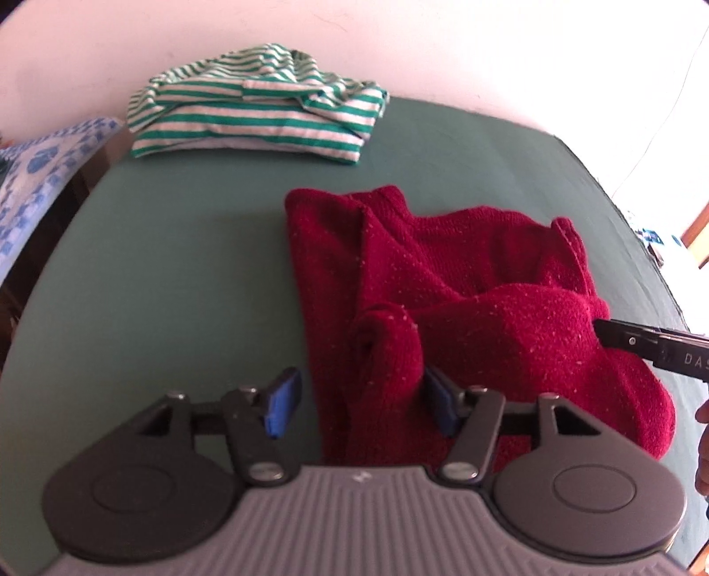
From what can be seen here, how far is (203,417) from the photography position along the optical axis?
8.6 centimetres

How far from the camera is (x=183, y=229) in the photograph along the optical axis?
26.3 cm

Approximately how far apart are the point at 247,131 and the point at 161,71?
37.7cm

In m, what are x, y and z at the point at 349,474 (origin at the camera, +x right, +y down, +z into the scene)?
(-0.003, 0.037, 0.062)

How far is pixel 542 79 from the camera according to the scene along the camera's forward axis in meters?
0.50

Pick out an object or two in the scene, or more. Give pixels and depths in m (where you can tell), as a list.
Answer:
- red sweater (443, 310)
- green bed (177, 266): 0.239 m
- pale wall (399, 44): 0.462 m
- striped shirt (253, 107): 0.296 m

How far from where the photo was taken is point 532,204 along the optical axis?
1.272ft

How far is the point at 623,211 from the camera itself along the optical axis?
0.76 m

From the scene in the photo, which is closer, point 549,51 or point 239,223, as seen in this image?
point 239,223

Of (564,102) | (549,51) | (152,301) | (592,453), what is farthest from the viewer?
(564,102)

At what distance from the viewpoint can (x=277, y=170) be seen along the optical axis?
33.1 cm

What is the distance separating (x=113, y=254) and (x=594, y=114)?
2.972 feet

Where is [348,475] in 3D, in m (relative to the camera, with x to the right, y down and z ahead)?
(-0.003, 0.037, 0.062)

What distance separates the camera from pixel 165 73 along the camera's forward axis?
0.972 ft

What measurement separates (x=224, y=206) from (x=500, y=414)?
28.8cm

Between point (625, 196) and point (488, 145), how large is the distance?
65.2cm

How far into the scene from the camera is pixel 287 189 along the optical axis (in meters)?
0.31

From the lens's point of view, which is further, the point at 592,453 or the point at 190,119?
the point at 190,119
